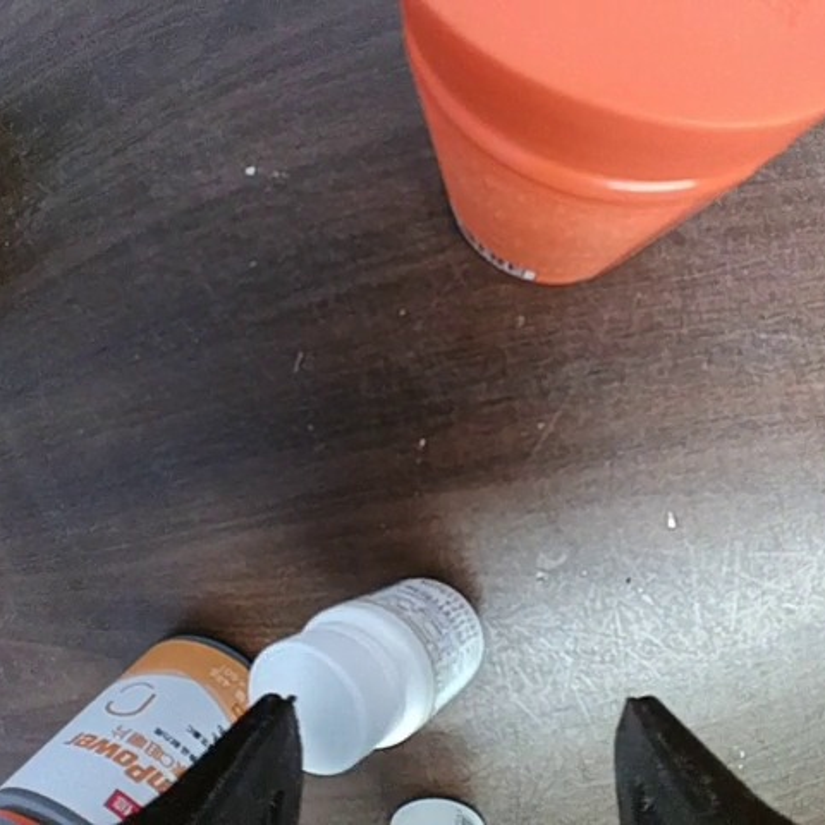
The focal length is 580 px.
1. Up or down in the image: which way must the small white bottle at column 382, row 660 move to reach the orange bottle at column 588, row 121?
up
2. What lateral direction should the gripper take to retreat from the orange bottle at column 588, row 121?
left
3. Is the orange bottle at column 588, row 121 positioned on the right or on the left of the small white bottle at column 382, row 660, as seen in the image?
right
4. Measured from the camera, is the orange bottle at column 588, row 121 closer or farther than the small white bottle at column 382, row 660?
closer
